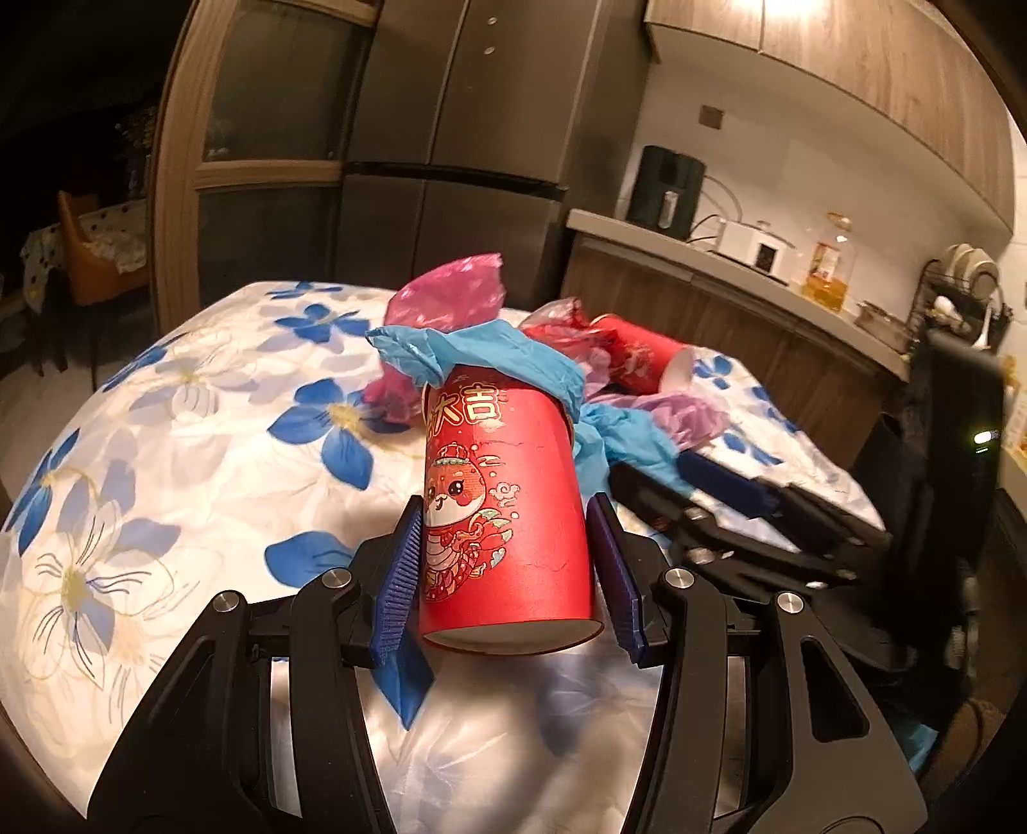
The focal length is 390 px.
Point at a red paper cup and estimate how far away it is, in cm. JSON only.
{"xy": [504, 560], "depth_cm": 8.8}
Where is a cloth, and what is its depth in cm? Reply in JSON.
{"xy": [208, 491], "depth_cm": 15.0}
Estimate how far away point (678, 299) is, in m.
0.881
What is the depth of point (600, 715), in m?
0.113
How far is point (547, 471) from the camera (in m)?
0.108
